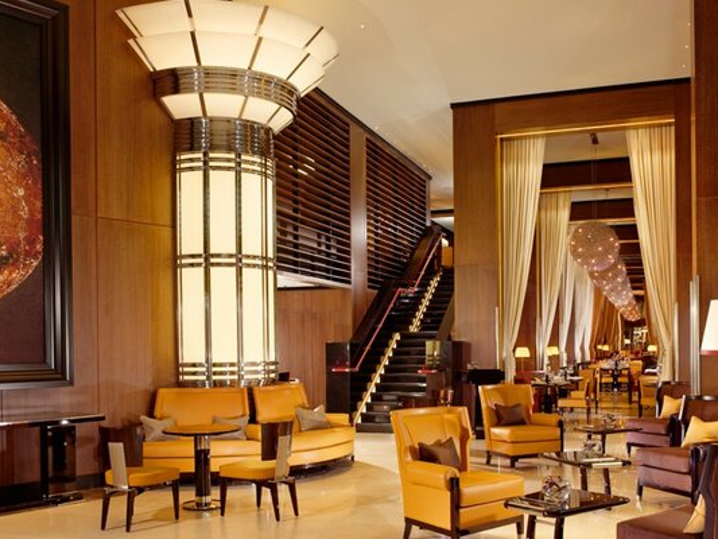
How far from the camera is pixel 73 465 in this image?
23.5 ft

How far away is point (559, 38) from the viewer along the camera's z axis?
10.2m

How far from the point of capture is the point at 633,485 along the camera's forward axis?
309 inches

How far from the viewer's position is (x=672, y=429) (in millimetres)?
8312

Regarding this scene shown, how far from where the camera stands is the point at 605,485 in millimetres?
7185

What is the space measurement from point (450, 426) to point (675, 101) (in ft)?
24.7

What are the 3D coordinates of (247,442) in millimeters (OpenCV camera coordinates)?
(-1027, 1589, 7927)

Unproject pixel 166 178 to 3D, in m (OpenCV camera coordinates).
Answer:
(-1.96, -0.92, 8.77)

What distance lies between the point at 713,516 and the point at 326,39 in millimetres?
6116

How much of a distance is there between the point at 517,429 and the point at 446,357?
2.87 metres

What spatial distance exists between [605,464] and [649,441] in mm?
3038

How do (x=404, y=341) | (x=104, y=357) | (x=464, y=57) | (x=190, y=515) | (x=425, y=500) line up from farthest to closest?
(x=404, y=341) → (x=464, y=57) → (x=104, y=357) → (x=190, y=515) → (x=425, y=500)

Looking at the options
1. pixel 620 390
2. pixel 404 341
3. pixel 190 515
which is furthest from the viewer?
pixel 620 390

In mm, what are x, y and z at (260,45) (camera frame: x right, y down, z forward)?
(-948, -2163, 8326)

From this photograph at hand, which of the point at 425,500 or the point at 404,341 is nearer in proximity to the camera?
the point at 425,500

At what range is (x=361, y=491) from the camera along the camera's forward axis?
7543mm

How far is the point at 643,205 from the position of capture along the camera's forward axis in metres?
12.2

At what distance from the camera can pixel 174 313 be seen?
28.9 ft

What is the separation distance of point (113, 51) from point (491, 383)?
21.5 ft

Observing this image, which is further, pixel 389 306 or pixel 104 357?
pixel 389 306

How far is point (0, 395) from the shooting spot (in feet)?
22.8

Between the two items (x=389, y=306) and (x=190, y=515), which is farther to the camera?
(x=389, y=306)

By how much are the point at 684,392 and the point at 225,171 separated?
5.82 m
